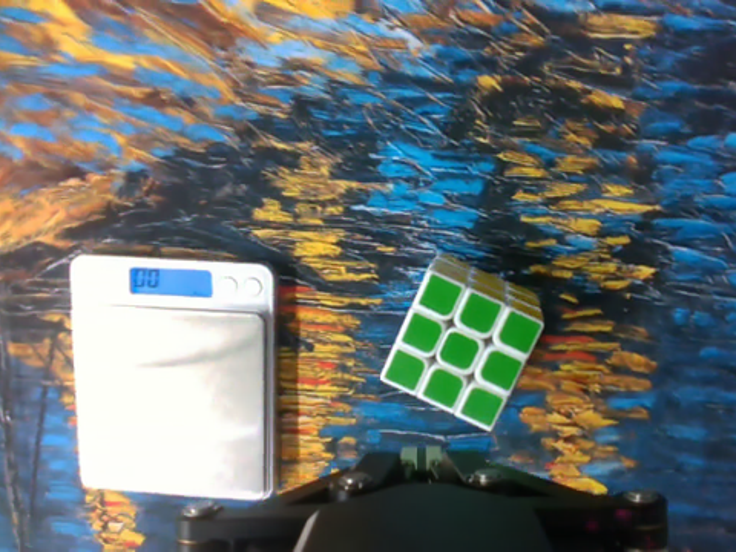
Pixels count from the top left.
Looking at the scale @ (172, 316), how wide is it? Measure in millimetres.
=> around 104 mm
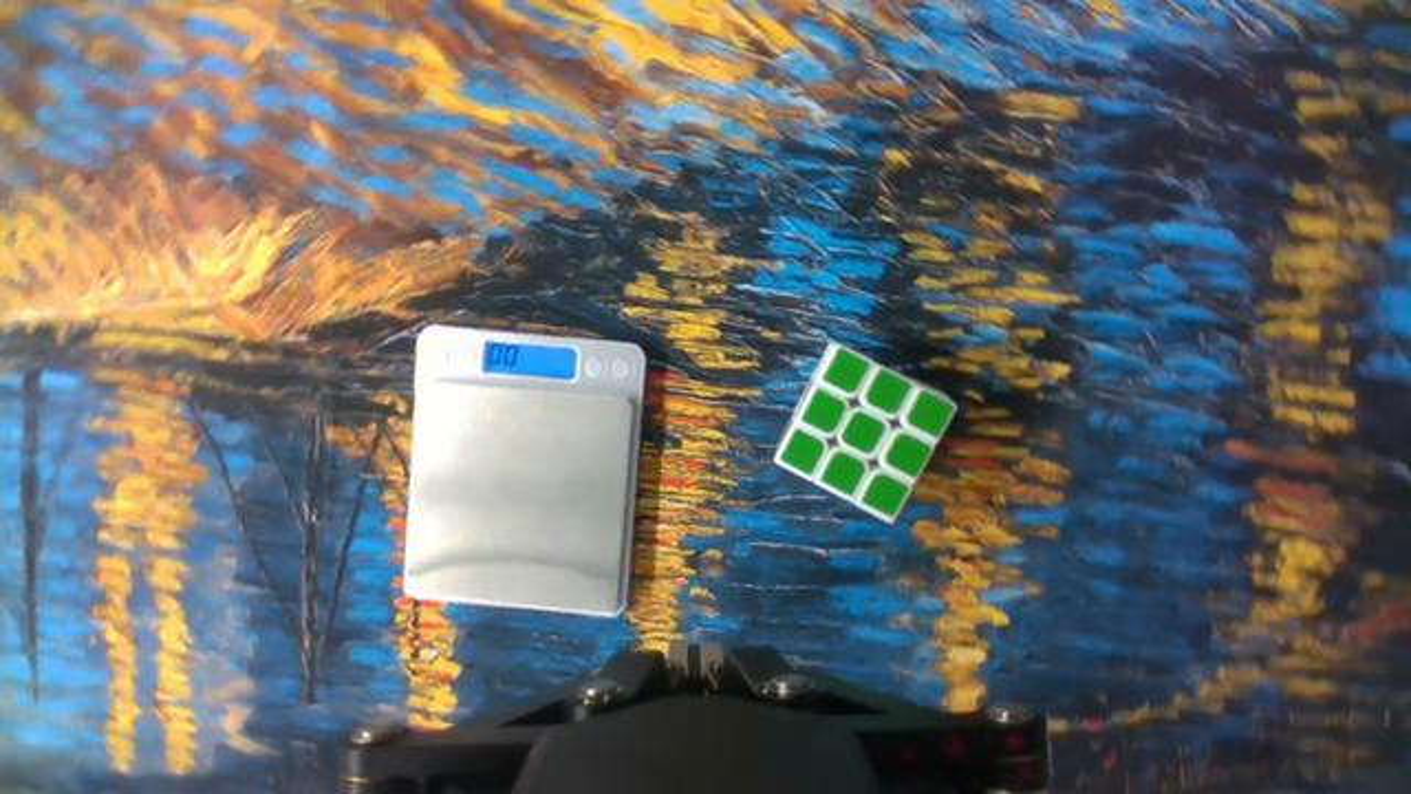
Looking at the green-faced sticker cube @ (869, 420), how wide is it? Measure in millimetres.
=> around 56 mm
